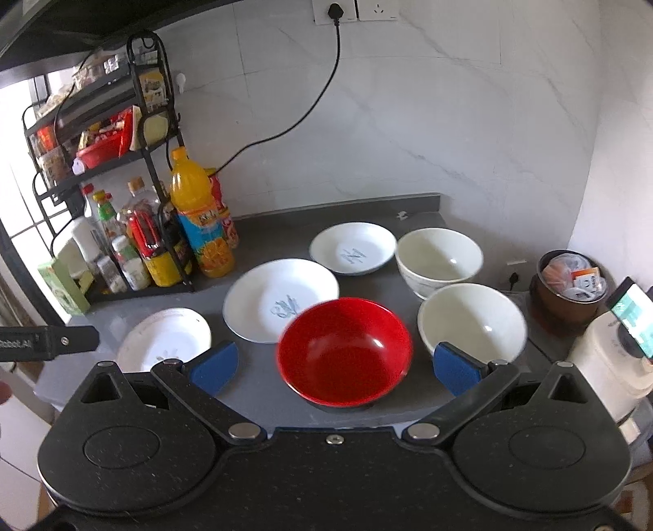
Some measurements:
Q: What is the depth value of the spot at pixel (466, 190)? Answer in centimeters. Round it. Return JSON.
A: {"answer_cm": 73}
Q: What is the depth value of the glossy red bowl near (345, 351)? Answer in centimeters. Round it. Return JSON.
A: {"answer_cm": 43}
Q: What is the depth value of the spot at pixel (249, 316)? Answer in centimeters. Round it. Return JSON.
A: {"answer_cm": 53}
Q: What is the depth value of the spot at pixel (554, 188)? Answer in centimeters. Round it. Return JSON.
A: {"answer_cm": 72}
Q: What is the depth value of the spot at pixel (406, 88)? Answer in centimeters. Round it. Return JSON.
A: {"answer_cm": 57}
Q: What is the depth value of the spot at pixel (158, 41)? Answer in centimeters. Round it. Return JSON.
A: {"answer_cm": 40}
